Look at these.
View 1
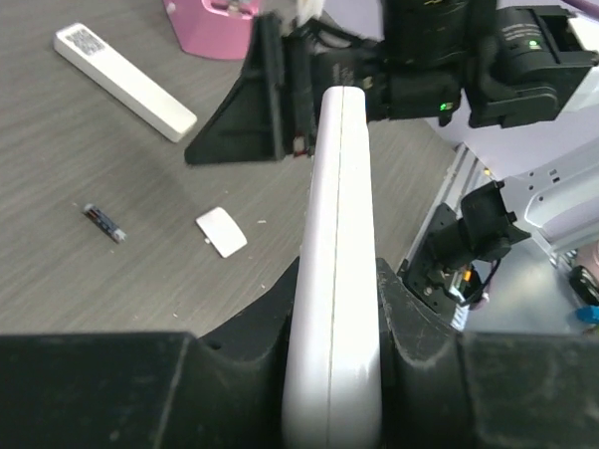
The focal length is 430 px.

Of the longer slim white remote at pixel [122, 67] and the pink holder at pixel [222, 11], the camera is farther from the pink holder.
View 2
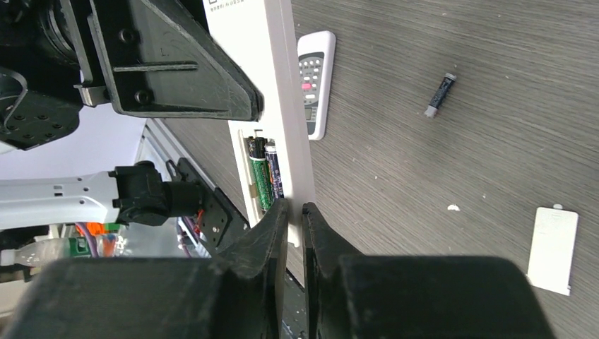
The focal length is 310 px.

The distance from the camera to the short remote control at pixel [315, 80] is 374mm.
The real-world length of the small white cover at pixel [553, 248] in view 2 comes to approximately 66mm.
